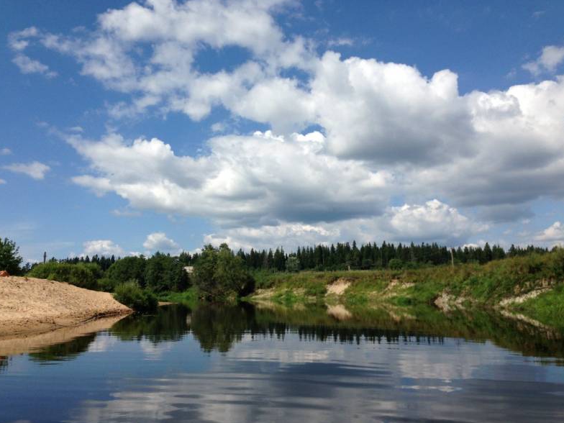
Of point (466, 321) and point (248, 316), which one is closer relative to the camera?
point (466, 321)

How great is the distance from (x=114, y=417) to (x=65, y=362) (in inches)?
306

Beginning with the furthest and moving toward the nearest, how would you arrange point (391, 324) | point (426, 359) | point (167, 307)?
point (167, 307)
point (391, 324)
point (426, 359)

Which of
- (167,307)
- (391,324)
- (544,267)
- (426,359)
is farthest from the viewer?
(167,307)

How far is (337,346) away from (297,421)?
40.9ft

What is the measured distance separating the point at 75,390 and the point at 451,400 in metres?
9.64

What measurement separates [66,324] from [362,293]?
57238mm

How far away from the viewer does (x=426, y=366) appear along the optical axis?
15118 millimetres

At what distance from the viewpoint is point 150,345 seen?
20900mm

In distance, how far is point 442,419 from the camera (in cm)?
896

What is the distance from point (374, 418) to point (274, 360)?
8.18m

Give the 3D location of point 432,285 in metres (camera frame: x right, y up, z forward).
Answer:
(22.60, -11.19, 64.95)

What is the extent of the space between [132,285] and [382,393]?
50.9 metres

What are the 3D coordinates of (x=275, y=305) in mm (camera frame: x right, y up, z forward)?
(-996, -15309, 70482)

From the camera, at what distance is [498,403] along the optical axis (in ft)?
33.8

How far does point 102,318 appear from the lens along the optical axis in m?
40.8

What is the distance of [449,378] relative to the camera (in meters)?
13.3

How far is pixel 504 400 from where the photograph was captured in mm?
10570

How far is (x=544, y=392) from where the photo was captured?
1124 cm

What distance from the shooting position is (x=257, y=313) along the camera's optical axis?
49.5 m

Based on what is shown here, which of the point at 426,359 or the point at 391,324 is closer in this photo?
the point at 426,359

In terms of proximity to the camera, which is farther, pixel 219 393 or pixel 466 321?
pixel 466 321

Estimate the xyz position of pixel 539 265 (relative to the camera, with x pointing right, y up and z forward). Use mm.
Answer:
(27795, -5869, 46689)
